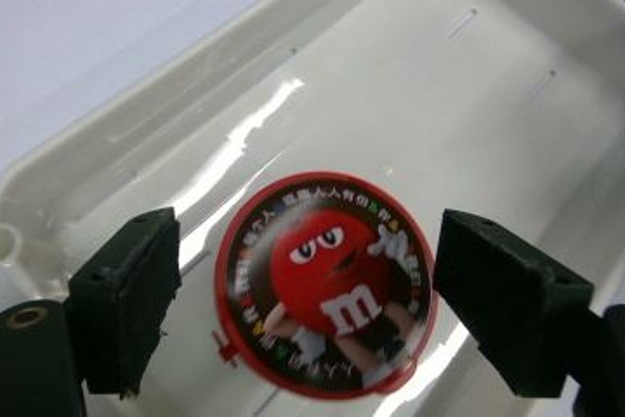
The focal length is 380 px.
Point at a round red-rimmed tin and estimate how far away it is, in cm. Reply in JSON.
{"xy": [327, 200], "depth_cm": 11.3}
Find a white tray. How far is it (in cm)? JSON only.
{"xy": [459, 99], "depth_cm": 22.7}
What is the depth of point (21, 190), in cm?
15.4
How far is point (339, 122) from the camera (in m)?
0.213
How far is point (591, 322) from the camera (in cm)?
6.5
